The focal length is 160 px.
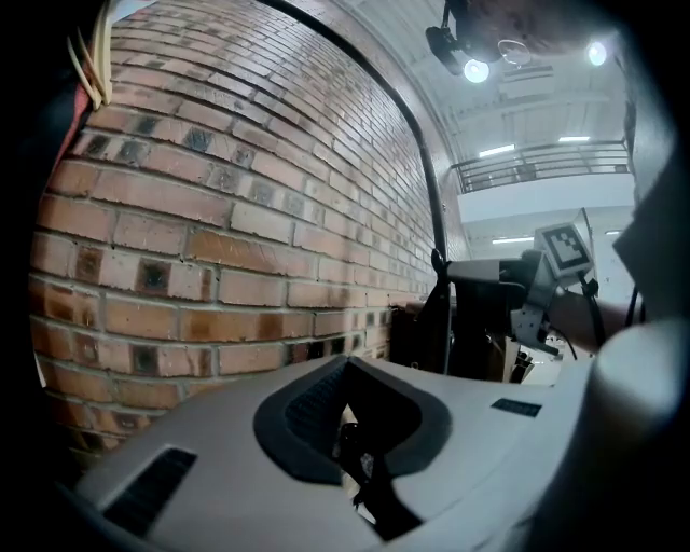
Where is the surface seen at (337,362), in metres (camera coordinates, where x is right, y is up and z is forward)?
(-0.005, -0.058, 0.099)

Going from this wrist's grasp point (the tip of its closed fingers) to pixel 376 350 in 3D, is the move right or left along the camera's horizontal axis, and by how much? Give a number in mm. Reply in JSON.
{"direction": "right", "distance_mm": 97}

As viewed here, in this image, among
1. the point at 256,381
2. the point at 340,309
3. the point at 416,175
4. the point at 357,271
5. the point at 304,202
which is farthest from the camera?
the point at 416,175

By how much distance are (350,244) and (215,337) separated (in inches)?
14.78

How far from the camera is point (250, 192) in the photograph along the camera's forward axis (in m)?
0.259

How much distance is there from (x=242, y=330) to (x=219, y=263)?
11.8 cm

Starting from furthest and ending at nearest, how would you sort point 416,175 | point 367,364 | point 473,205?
point 473,205 > point 416,175 > point 367,364

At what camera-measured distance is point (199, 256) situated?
202 millimetres

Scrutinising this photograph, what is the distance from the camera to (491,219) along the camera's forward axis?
276.0 centimetres

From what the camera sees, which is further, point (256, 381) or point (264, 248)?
point (264, 248)

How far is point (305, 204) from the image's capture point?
34.6 centimetres

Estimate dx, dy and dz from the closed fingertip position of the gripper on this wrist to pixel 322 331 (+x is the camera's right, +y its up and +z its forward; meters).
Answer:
(-0.062, -0.080, 0.256)

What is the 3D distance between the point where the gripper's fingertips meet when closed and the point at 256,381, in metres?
0.068

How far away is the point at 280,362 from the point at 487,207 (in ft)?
14.589

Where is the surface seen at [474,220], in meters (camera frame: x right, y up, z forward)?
(2.831, 1.186, 2.939)

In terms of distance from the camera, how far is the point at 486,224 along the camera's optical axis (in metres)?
3.063

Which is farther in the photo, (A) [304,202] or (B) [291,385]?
(A) [304,202]

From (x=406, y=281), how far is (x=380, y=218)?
31.3 cm

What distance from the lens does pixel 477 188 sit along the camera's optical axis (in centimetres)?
313.9

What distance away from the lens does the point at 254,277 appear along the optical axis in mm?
266

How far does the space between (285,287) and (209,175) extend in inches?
9.77

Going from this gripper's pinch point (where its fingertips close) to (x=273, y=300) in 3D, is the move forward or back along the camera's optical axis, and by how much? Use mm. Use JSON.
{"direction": "forward", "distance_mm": 179}

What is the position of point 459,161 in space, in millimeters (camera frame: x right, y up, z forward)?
(3444, 3434, 3746)

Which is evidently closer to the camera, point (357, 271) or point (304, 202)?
point (304, 202)

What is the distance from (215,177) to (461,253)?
3.315m

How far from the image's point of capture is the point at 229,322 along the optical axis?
22.9 cm

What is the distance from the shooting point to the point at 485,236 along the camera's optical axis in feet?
13.338
